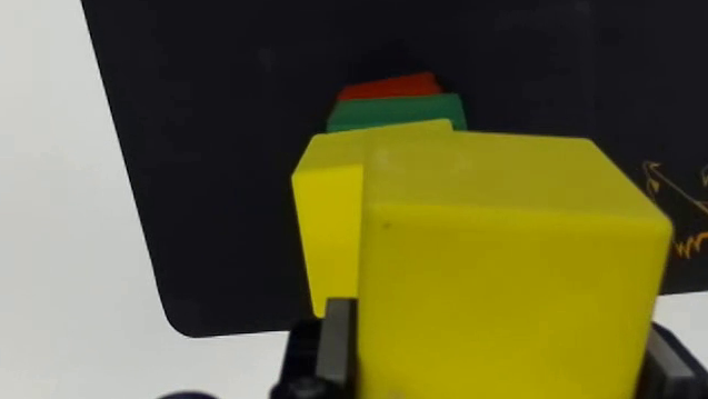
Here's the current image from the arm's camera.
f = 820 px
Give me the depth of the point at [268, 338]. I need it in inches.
approx. 20.2 inches
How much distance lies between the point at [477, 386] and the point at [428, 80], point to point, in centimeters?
approx. 29.1 centimeters
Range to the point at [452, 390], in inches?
approx. 5.8 inches
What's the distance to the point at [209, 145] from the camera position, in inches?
approx. 18.4 inches
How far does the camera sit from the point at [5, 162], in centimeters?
approx. 48.6 centimeters
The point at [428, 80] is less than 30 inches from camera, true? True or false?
true
